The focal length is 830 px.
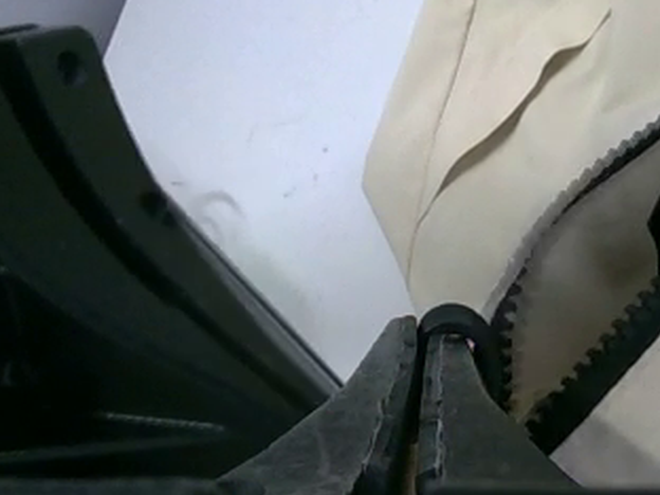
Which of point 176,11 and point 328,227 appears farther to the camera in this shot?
point 176,11

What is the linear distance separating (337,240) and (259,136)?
9.7cm

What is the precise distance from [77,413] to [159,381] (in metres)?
0.022

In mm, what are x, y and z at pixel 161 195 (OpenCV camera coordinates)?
(-34, -11, 181)

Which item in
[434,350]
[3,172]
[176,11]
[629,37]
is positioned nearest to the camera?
[434,350]

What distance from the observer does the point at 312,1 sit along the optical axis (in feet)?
1.540

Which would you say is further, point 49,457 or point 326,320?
point 326,320

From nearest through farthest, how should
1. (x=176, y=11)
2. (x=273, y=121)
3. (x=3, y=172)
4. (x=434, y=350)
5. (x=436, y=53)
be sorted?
(x=434, y=350) → (x=3, y=172) → (x=436, y=53) → (x=273, y=121) → (x=176, y=11)

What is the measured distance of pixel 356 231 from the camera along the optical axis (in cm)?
41.4

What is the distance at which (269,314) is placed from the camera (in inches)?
7.13

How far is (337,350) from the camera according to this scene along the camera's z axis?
0.414 metres

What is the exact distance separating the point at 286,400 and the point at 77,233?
0.162ft

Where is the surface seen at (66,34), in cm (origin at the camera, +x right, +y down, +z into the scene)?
(-5.2, -4.3, 17.5)

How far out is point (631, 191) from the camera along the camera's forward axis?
9.10 inches

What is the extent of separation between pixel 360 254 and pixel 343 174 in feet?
0.149

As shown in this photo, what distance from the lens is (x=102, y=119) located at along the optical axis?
0.177m

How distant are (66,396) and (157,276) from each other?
0.032 meters

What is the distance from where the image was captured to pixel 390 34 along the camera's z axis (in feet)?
1.370

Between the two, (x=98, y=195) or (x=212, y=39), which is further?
(x=212, y=39)

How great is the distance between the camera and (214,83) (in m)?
0.531

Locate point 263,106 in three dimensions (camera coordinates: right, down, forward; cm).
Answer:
(-3.7, -8.1, 49.0)

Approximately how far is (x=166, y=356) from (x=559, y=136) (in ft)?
0.664

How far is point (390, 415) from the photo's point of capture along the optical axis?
9.8 centimetres
